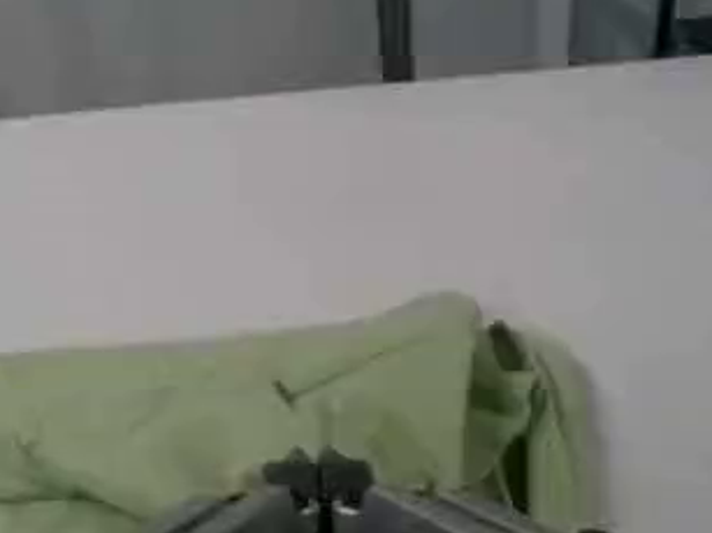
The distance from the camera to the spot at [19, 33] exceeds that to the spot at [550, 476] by 134.7 centimeters.
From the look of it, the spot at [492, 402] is 28.7 centimeters from the camera.
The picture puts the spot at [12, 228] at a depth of 45.7 centimeters.
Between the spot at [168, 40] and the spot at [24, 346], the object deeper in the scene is the spot at [168, 40].
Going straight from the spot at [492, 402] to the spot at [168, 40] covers 150.4 centimeters.
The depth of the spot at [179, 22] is 160.2 centimeters.
